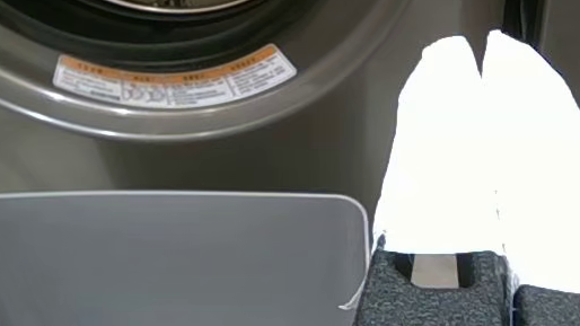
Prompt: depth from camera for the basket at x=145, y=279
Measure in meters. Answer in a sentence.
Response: The basket at x=145, y=279 is at a depth of 0.786 m.

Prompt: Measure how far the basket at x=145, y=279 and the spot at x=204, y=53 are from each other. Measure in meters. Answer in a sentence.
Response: The basket at x=145, y=279 and the spot at x=204, y=53 sit about 0.235 m from each other.

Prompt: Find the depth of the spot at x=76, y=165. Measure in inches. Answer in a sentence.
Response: From the viewpoint of this photo, the spot at x=76, y=165 is 32.7 in away.

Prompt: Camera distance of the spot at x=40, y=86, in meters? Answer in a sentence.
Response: In camera coordinates, the spot at x=40, y=86 has a depth of 0.802 m.

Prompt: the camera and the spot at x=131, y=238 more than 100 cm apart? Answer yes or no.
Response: No.

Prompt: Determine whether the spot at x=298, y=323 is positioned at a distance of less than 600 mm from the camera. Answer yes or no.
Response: No.

